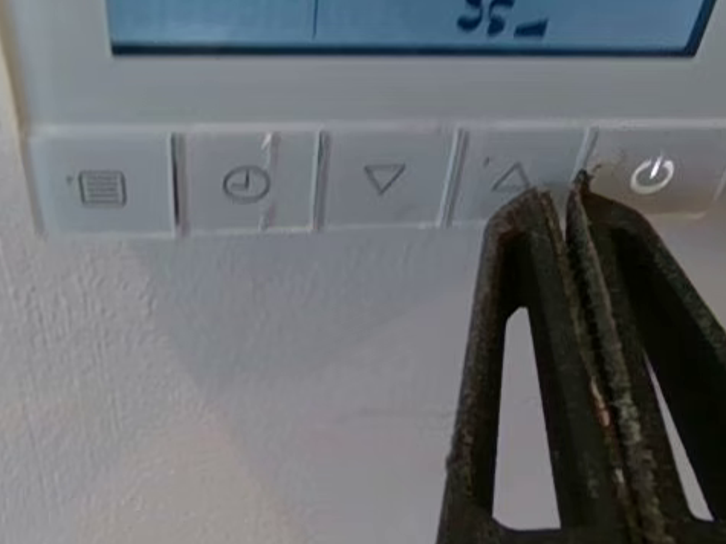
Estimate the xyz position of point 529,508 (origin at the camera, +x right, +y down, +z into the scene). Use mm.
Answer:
(35, 49, 203)

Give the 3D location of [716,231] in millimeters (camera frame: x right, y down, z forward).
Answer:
(57, -6, 156)

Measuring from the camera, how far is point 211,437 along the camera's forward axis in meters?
0.172

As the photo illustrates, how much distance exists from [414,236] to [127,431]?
6.1cm

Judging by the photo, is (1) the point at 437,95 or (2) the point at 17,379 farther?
(2) the point at 17,379

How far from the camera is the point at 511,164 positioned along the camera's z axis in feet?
0.371

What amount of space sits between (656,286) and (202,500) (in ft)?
0.348

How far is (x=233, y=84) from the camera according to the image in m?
0.103

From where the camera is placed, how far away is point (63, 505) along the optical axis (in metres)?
0.178

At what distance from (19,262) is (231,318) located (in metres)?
0.032

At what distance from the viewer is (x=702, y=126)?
0.112 metres

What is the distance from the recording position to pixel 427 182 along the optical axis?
0.373 feet

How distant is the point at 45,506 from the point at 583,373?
0.381ft

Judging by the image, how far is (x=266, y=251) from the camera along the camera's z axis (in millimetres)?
144

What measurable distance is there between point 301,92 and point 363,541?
0.402 ft

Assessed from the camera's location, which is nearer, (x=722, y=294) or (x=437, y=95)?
(x=437, y=95)

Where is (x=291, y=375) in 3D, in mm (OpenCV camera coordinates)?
(-11, 17, 164)

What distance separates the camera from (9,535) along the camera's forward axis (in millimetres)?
182

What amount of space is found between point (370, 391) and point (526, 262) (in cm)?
6.4

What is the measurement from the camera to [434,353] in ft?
0.544
